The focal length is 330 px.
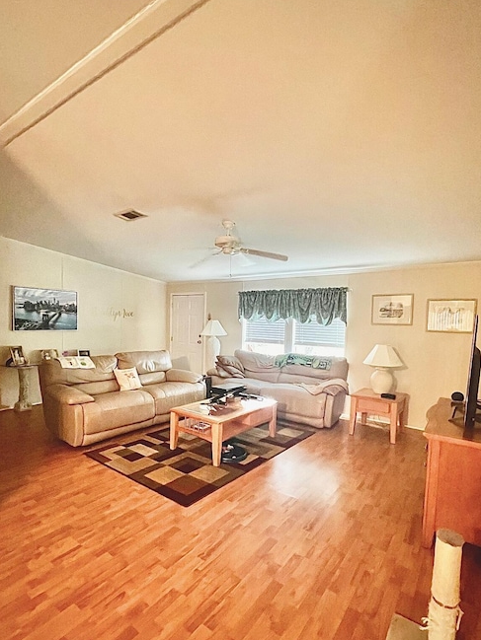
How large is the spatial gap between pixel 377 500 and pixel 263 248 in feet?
10.3

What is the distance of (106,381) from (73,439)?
3.19 ft

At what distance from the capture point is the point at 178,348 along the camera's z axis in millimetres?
7376

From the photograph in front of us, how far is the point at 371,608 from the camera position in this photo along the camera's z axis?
5.17 ft

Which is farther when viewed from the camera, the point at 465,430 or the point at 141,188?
the point at 141,188

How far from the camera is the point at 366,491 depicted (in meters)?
2.76

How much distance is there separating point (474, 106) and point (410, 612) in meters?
2.57

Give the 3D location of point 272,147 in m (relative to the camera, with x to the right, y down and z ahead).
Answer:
(0.21, -1.18, 2.36)

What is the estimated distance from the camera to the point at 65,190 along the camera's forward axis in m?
3.27

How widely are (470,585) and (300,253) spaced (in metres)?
3.67

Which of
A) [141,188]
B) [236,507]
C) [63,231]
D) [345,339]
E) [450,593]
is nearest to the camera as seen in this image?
[450,593]

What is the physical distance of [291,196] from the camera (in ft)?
9.87

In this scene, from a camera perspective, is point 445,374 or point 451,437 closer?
point 451,437

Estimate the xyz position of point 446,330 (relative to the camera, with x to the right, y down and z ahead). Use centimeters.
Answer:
(266, 16, 443)

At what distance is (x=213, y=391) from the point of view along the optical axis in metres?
3.88

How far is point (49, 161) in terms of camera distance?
2.77 m

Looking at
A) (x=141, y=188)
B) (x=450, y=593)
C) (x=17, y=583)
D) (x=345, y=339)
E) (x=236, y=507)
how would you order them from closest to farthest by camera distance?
(x=450, y=593) → (x=17, y=583) → (x=236, y=507) → (x=141, y=188) → (x=345, y=339)

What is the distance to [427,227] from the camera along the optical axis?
3.39m

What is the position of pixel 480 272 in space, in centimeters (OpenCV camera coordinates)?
(294, -56, 427)

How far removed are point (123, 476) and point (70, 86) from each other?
2916 millimetres

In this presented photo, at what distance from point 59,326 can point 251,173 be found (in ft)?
14.2

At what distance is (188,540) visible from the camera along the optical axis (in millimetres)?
1990
